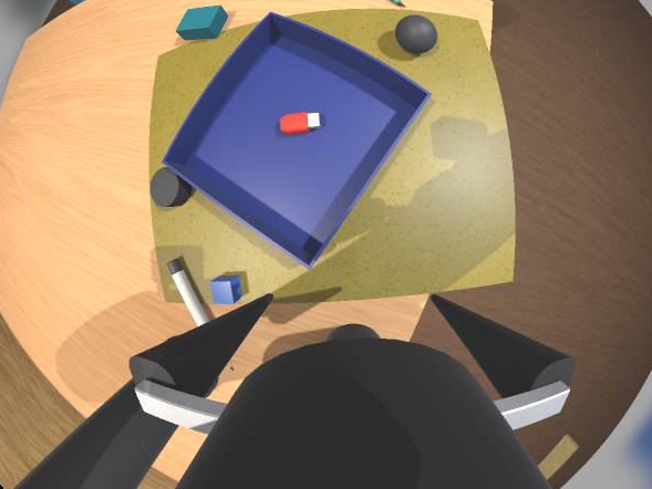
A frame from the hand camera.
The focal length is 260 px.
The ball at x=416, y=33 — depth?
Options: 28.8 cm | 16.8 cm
16.8 cm
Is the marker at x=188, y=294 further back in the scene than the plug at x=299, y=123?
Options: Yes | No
Yes
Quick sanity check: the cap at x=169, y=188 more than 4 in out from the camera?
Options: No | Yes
Yes
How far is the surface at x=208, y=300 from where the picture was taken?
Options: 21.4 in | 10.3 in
10.3 in
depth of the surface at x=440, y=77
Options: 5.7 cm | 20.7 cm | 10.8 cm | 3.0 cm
20.7 cm
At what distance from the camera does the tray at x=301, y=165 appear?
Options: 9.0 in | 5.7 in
9.0 in
